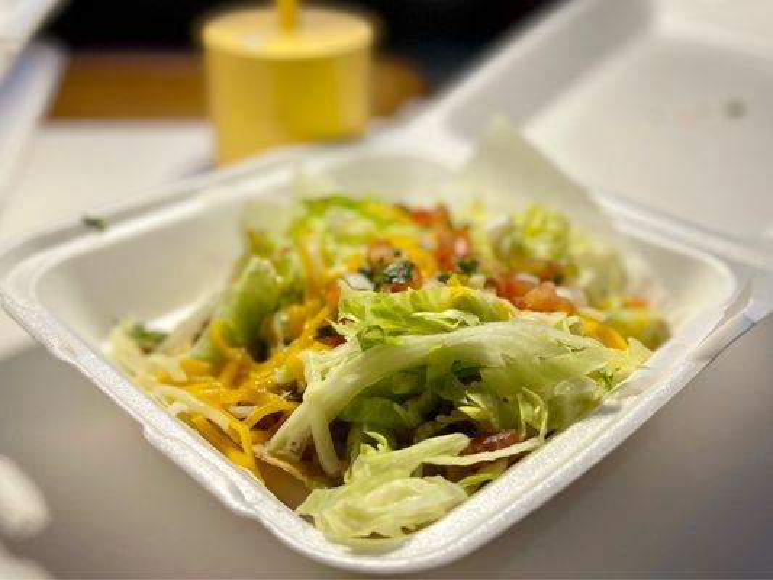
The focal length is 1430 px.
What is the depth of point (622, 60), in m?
0.808
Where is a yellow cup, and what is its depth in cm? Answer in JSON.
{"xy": [286, 79], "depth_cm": 72.2}
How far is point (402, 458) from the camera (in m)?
0.482
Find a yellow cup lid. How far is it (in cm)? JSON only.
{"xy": [292, 42], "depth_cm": 72.9}
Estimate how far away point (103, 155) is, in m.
0.821
